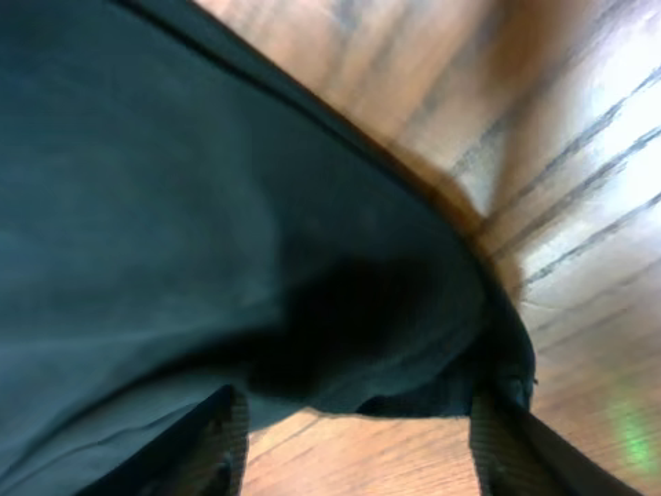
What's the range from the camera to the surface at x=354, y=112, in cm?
7.5

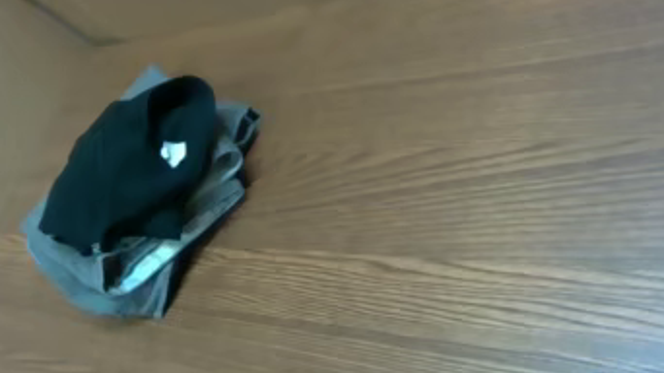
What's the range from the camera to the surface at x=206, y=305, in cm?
68.4

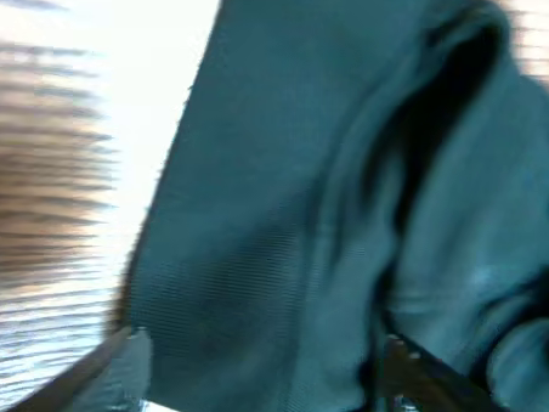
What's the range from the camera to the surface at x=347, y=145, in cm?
14.3

